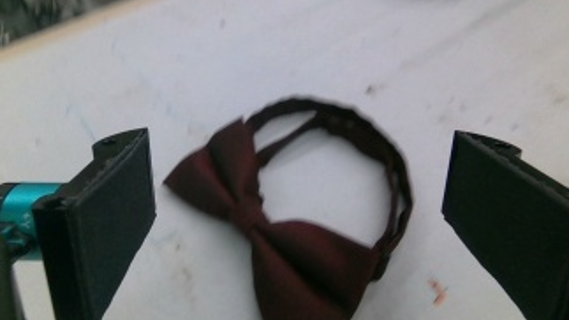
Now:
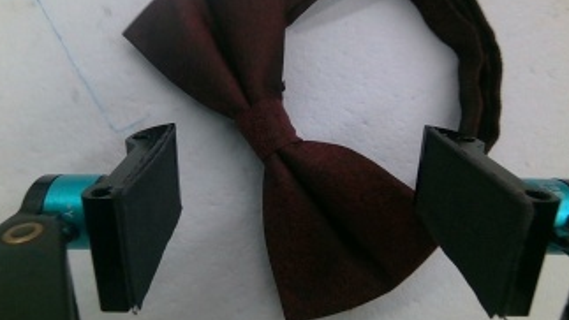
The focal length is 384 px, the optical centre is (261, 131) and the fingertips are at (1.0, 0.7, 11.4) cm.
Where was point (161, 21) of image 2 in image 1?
[184, 171]
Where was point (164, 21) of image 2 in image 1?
[186, 170]
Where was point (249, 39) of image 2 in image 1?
[234, 168]
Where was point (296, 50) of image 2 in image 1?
[272, 179]
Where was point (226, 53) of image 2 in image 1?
[222, 179]
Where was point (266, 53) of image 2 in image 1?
[245, 173]
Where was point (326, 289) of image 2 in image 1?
out of view
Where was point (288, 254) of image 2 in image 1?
[270, 298]
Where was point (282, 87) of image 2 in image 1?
[260, 196]
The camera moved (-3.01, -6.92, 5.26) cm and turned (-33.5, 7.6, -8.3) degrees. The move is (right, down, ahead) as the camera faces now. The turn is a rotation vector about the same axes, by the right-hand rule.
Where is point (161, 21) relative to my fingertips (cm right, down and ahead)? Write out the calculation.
Match in image 1: (184, 171)
Lens distortion: small
With the camera's turn undone = (184, 171) rotated by (33.5, -7.6, 8.3) degrees = (126, -91)
Shift in y = -91 - 21 = -112 px
Pixels from centre = -91 - 131 = -222 px
Depth = (focal length * move down - pixels from centre * move ahead) / shift = (384 * (-6.92) - (-222) * 5.26) / (-112) = (-2657.28 - (-1167.72)) / (-112) = -1489.56 / (-112) = 13.3 cm
Right of the camera = (x - centre x) * depth / focal length = (161 - 261) * 13.3 / 384 = -3.5 cm
Down from the camera = (y - centre y) * depth / focal length = (21 - 131) * 13.3 / 384 = -3.8 cm
From the fingertips = (right, down, depth) - fingertips = (-3.5, -3.8, 13.3) - (1.0, 0.7, 11.4) = (-4.5, -4.5, 1.9) cm
Would closing now pinch that exact spot? no
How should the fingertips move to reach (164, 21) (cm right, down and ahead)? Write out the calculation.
Match in image 1: (186, 170)
Lens distortion: small
With the camera's turn undone = (186, 170) rotated by (33.5, -7.6, 8.3) degrees = (129, -92)
Shift in y = -92 - 21 = -113 px
Pixels from centre = -92 - 131 = -223 px
Depth = (focal length * move down - pixels from centre * move ahead) / shift = (384 * (-6.92) - (-223) * 5.26) / (-113) = (-2657.28 - (-1172.98)) / (-113) = -1484.3 / (-113) = 13.1 cm
Right of the camera = (x - centre x) * depth / focal length = (164 - 261) * 13.1 / 384 = -3.3 cm
Down from the camera = (y - centre y) * depth / focal length = (21 - 131) * 13.1 / 384 = -3.8 cm
From the fingertips = (right, down, depth) - fingertips = (-3.3, -3.8, 13.1) - (1.0, 0.7, 11.4) = (-4.3, -4.5, 1.7) cm
Would closing now pinch that exact spot? no
